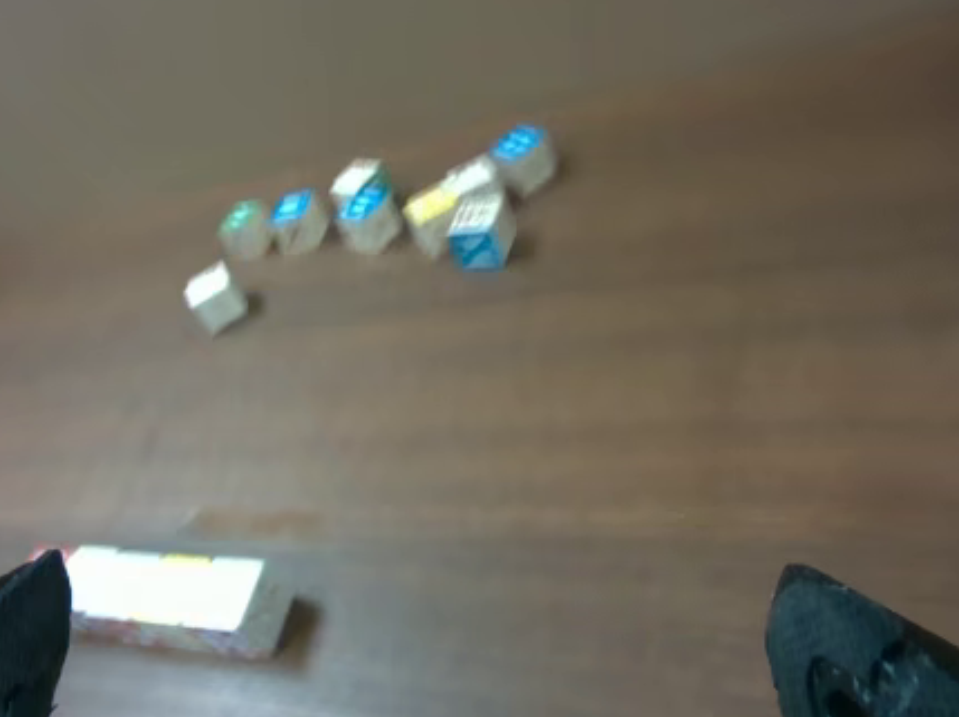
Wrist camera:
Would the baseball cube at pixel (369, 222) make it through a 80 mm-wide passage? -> Yes
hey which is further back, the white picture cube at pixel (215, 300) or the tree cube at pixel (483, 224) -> The white picture cube
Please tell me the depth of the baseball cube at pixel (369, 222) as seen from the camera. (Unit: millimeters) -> 507 mm
